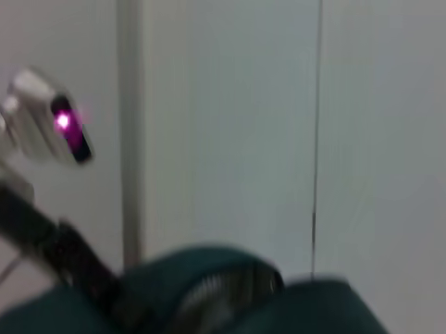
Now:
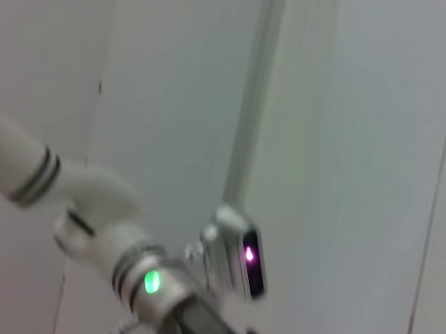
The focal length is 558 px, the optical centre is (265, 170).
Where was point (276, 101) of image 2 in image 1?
[146, 8]
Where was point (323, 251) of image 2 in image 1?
[221, 169]
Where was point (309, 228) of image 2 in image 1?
[204, 146]
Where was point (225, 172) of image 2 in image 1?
[113, 101]
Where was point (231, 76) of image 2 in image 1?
out of view
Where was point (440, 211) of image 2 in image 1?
[325, 100]
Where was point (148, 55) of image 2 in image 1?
out of view
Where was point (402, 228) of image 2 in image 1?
[290, 128]
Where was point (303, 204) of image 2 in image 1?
[194, 121]
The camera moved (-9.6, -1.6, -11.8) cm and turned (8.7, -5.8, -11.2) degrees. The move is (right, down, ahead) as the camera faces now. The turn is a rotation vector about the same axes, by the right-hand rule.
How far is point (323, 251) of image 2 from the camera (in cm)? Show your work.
Same point in image 1: (221, 169)
Lens distortion: small
Corrected for the turn = (221, 169) rotated by (-8.7, 5.8, 11.2) degrees = (270, 251)
Shift in x = 270 - 323 = -53 px
Pixels from centre = 270 - 265 = 5 px
Depth = (focal length · move right - pixels from centre · move ahead) / shift = (558 · (-9.6) - 5 · (-11.8)) / (-53) = (-5356.8 - (-59)) / (-53) = -5297.8 / (-53) = 100.0 cm
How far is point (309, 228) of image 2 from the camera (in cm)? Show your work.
Same point in image 1: (204, 146)
Lens distortion: small
Corrected for the turn = (204, 146) rotated by (-8.7, 5.8, 11.2) degrees = (258, 225)
Shift in x = 258 - 309 = -51 px
Pixels from centre = 258 - 265 = -7 px
Depth = (focal length · move right - pixels from centre · move ahead) / shift = (558 · (-9.6) - (-7) · (-11.8)) / (-51) = (-5356.8 - 82.6) / (-51) = -5439.4 / (-51) = 106.7 cm
